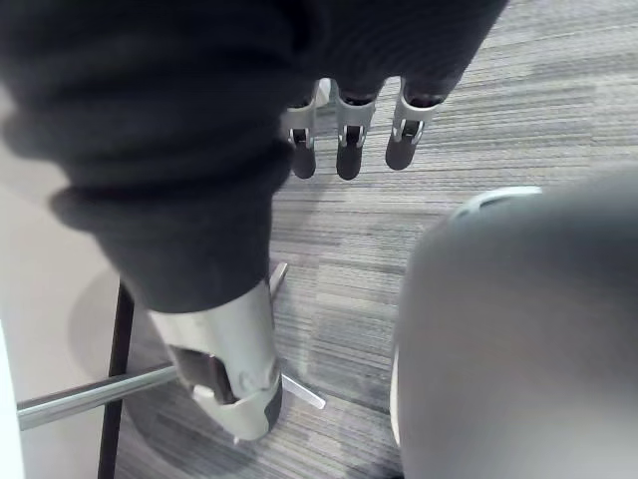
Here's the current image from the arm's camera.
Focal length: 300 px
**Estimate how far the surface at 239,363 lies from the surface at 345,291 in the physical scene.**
23.1 inches

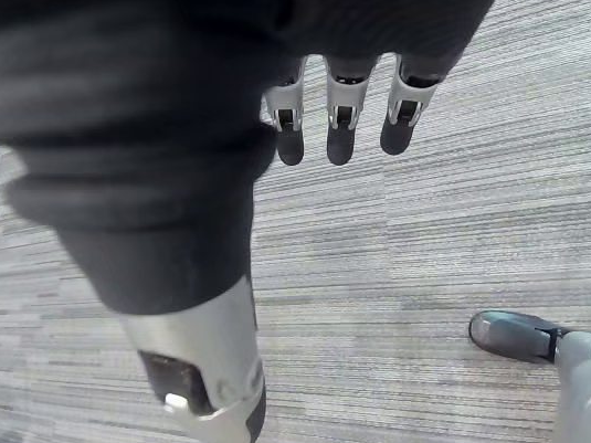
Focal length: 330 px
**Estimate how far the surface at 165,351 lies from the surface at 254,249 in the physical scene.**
27.0 inches

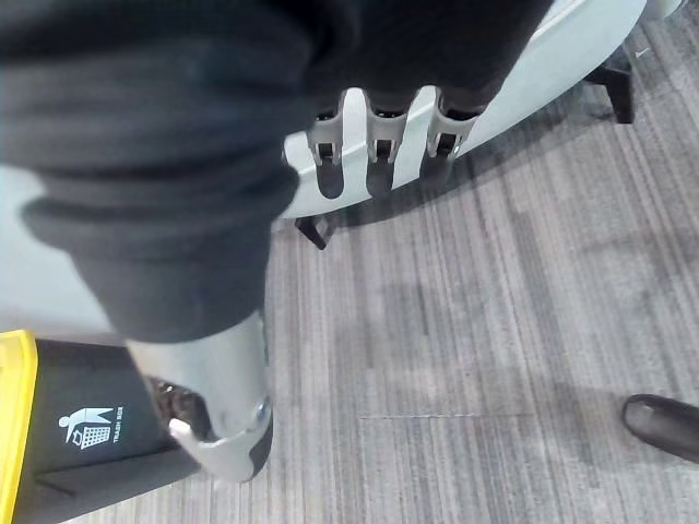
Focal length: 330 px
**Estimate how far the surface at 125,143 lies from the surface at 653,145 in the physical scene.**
29.7 inches

